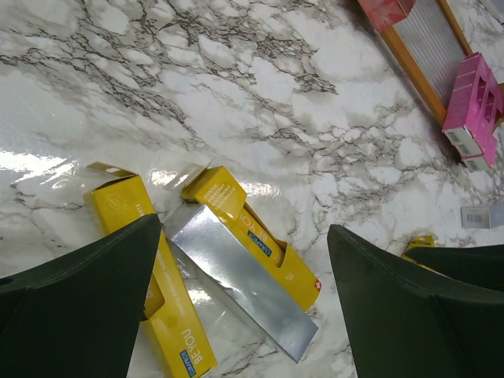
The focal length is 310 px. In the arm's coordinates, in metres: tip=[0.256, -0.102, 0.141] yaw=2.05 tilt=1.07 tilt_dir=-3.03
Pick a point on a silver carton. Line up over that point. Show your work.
Silver carton: pixel (235, 276)
Where the gripper would land: (178, 227)
Gap right in the picture ≈ 0.047 m
Gap up in the picture ≈ -0.038 m
Picture right, in the arm's axes = (cos(yaw), sin(yaw)) = (cos(2.05), sin(2.05)) = (-0.461, 0.887)
Picture up, in the arm's axes = (-sin(yaw), cos(yaw)) = (-0.887, -0.461)
Move = gap right × picture right + gap up × picture up = 0.047 × (-0.461, 0.887) + (-0.038) × (-0.887, -0.461) = (0.012, 0.059) m
Goal = tip + move = (0.256, -0.102) + (0.012, 0.059) = (0.268, -0.043) m
Length of the move = √(0.012² + 0.059²) = 0.060 m
Lined up already (within 0.02 m)? 0.060 ≥ 0.02, so no
